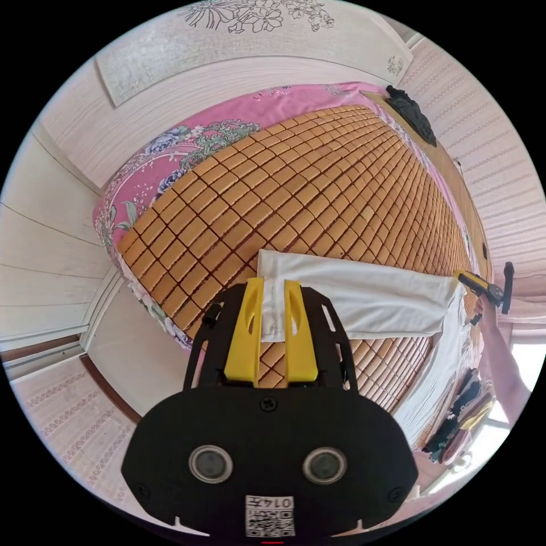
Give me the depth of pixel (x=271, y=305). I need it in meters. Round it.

0.26 m

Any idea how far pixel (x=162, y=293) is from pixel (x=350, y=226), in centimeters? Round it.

38 cm

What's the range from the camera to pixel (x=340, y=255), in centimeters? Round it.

30 cm

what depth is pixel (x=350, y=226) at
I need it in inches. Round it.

12 in

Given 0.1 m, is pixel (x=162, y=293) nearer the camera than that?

no

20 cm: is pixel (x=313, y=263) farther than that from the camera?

yes

